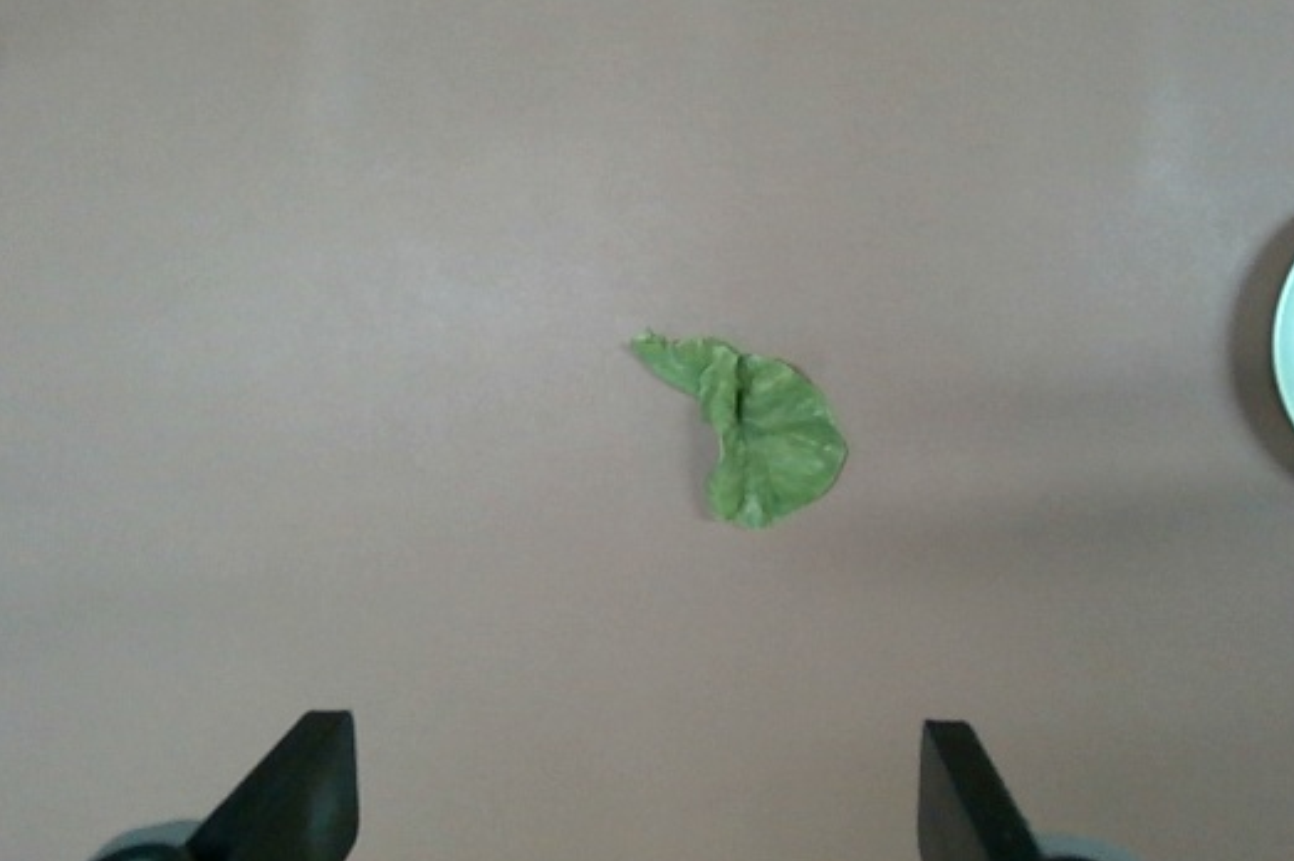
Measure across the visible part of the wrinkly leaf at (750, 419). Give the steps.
Real span ≈ 11.7 cm
Opposite edges: (711, 338), (793, 507)
Apparent span = √((793 − 711)² + (507 − 338)²) = 188 px
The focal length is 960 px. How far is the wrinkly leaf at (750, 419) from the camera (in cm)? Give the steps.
Depth = focal length × real span / apparent span = 960 × 11.7 / 188 = 59.7 cm
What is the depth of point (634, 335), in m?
0.607
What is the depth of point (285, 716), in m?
0.632
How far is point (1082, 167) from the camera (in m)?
0.587
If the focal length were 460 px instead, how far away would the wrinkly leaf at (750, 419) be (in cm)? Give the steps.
Depth = focal length × real span / apparent span = 460 × 11.7 / 188 = 28.6 cm
